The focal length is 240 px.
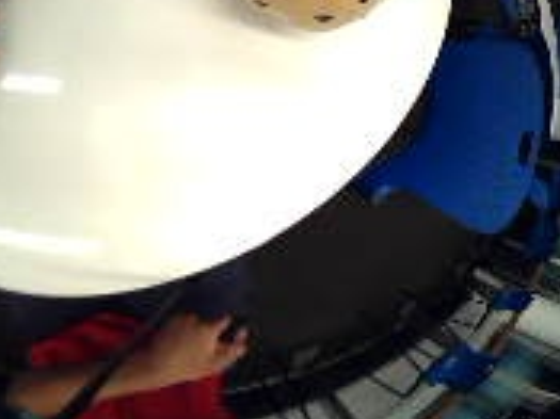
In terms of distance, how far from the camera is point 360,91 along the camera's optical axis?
0.192 m

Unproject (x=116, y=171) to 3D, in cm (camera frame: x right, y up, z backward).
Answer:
(-10.2, 1.9, -12.9)

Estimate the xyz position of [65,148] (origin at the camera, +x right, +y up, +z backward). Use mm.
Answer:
(-129, 29, -108)

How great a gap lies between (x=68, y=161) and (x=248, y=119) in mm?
122

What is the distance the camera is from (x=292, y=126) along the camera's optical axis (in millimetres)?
174

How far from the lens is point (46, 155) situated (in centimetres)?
10.3

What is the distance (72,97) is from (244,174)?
12.6 centimetres

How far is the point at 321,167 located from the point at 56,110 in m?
0.199

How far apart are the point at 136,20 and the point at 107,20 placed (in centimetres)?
1.8

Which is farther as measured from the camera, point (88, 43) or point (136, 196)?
point (136, 196)

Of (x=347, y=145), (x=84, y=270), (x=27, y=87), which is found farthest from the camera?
(x=347, y=145)

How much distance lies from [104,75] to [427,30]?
0.337 meters

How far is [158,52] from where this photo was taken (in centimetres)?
11.0

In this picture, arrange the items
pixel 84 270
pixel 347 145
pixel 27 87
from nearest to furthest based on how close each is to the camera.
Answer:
pixel 27 87 → pixel 84 270 → pixel 347 145

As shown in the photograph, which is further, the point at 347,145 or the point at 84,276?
the point at 347,145

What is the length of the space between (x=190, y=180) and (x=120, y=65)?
0.288 feet

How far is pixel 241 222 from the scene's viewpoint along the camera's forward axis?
0.187 m

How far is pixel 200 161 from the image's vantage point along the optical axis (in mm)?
153

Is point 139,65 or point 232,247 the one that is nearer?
point 139,65

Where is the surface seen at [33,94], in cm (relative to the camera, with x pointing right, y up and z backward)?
(-14.4, 5.7, -8.4)

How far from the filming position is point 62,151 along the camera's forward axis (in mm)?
108

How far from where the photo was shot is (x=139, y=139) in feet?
0.419

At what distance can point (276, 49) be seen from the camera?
0.469ft
